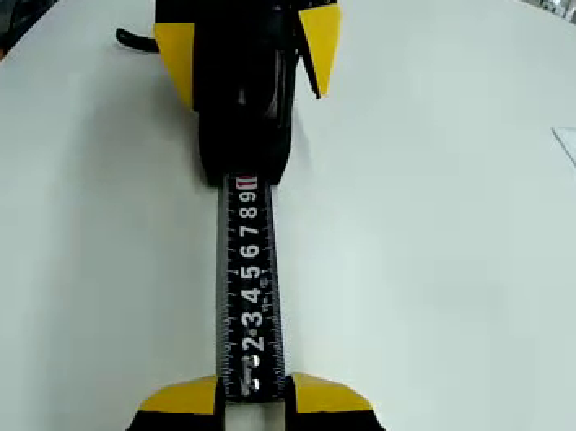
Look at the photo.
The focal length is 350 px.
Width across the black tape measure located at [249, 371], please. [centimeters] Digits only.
2.3
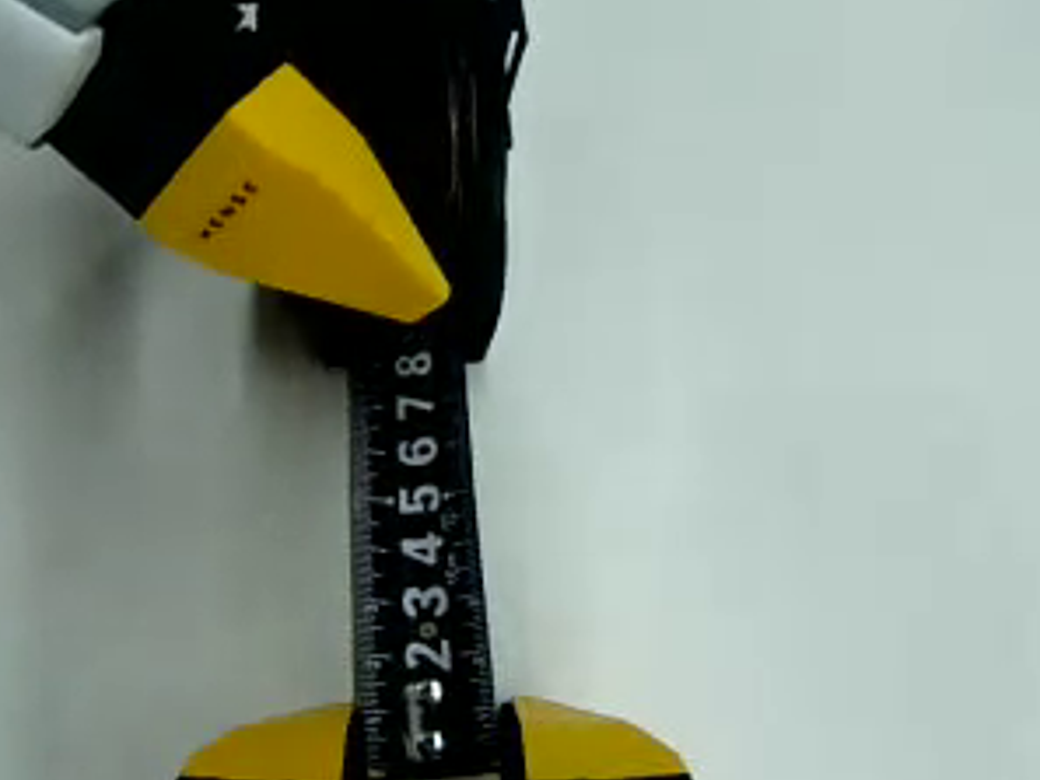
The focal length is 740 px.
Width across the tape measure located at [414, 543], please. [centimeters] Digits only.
2.1
